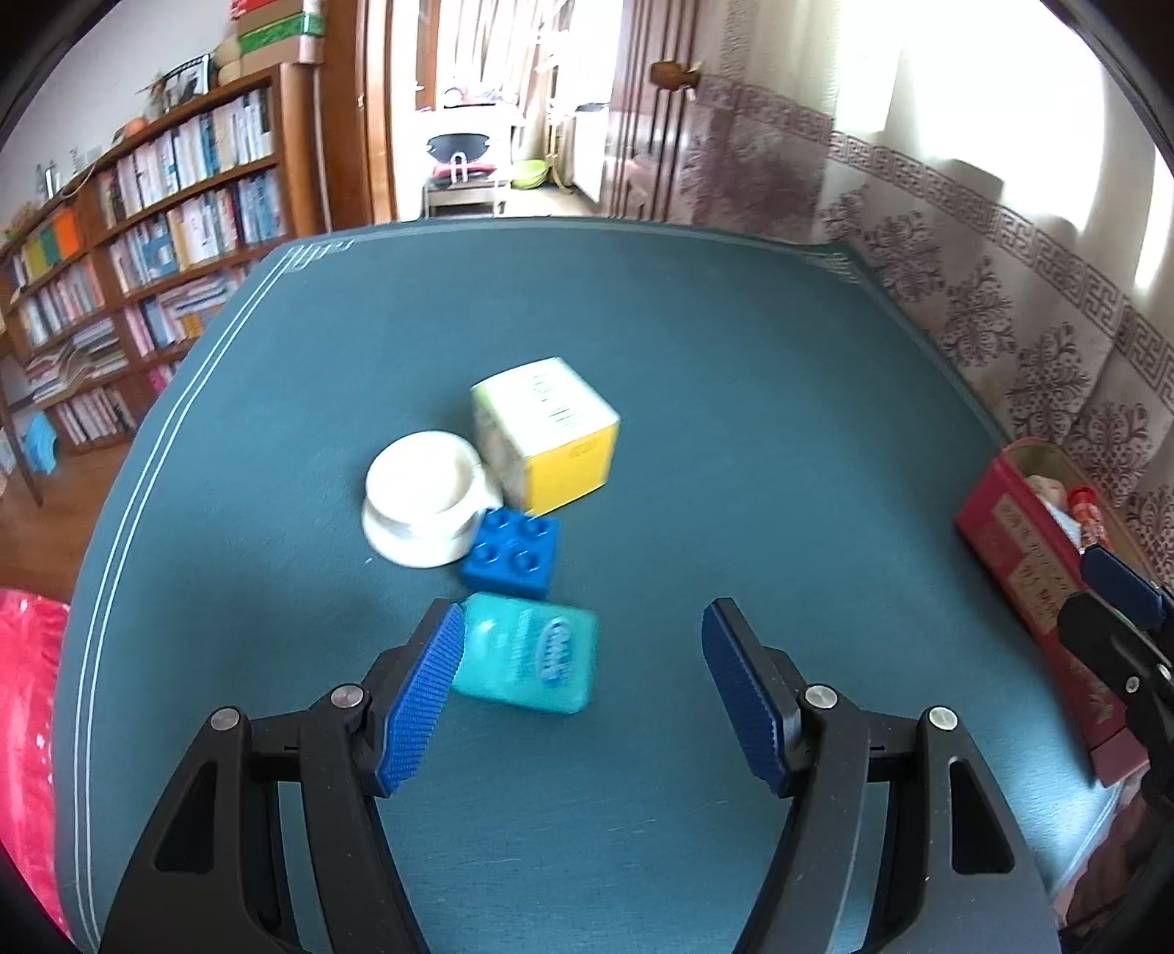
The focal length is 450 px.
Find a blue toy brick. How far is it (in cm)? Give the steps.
Position in the image: (511, 558)
Edge pixels: (502, 594), (516, 510)
Size in pixels = √((516 − 502)² + (594 − 510)²) = 85 px
True size ≈ 3.3 cm
Depth = focal length × true size / size in pixels = 450 × 3.3 / 85 = 17.5 cm
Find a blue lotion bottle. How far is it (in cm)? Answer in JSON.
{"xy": [527, 654], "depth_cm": 14.7}
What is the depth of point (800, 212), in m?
0.499
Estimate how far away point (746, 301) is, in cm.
36.6
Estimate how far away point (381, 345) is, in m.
0.274
